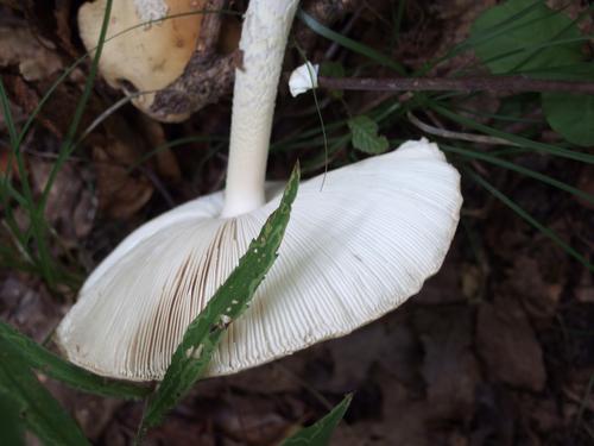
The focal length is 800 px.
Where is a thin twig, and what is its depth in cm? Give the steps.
Location: (456, 133)
Opposite edges: (410, 121), (517, 145)
Size in the image = sqrt((517 - 410)**2 + (145 - 121)**2) = 110 px
True size ~ 3.4 cm
Distance = focal length * true size / size in the image = 800 * 3.4 / 110 = 24.7 cm
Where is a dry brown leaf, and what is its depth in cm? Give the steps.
Location: (510, 345)
Opposite edges: (487, 302), (534, 390)
Size in the image = sqrt((534 - 487)**2 + (390 - 302)**2) = 100 px
True size ~ 3.8 cm
Distance = focal length * true size / size in the image = 800 * 3.8 / 100 = 30.4 cm
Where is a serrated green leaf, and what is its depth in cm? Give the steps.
Location: (220, 312)
Opposite edges: (141, 435), (298, 169)
Size in the image = sqrt((298 - 141)**2 + (435 - 169)**2) = 309 px
True size ~ 7.7 cm
Distance = focal length * true size / size in the image = 800 * 7.7 / 309 = 19.9 cm
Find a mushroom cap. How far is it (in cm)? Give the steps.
Location: (299, 289)
Opposite edges: (57, 343), (460, 203)
Size in the image = sqrt((460 - 57)**2 + (343 - 203)**2) = 427 px
True size ~ 11.3 cm
Distance = focal length * true size / size in the image = 800 * 11.3 / 427 = 21.2 cm
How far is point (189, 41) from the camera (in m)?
0.242
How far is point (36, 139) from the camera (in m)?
0.308
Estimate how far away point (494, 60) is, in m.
0.245
